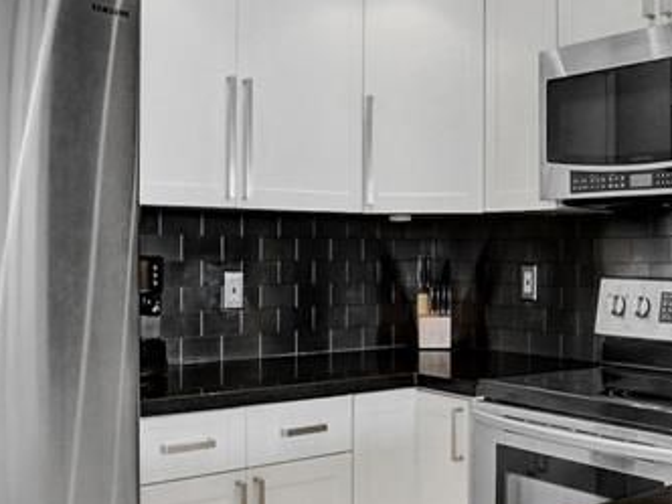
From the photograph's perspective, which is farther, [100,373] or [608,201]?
[608,201]

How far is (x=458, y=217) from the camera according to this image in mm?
3657

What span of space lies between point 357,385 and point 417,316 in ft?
2.47

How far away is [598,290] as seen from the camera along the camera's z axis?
3.10 meters

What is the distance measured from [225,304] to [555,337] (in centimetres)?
120

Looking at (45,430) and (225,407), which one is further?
(225,407)

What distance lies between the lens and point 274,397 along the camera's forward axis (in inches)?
106

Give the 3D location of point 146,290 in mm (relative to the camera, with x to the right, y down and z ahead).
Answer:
(-586, 122, 2937)

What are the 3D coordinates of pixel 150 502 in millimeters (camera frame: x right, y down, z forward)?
(-486, 670, 2476)

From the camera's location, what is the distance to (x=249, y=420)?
266 cm

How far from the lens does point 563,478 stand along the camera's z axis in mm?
2441

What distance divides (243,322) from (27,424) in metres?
1.36

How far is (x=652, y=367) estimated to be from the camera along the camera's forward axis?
9.25 ft

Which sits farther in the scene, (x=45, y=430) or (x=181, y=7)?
(x=181, y=7)

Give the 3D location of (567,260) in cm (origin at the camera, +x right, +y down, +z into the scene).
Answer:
(84, 3, 323)

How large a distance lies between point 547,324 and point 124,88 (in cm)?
182

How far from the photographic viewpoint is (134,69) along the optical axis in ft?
7.22

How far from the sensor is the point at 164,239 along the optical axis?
316 cm

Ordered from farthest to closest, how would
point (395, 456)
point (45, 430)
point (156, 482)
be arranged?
1. point (395, 456)
2. point (156, 482)
3. point (45, 430)

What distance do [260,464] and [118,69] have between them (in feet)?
3.91

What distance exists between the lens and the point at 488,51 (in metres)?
3.16

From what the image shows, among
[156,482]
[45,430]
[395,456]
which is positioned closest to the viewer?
[45,430]

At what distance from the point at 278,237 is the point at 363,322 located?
1.62ft
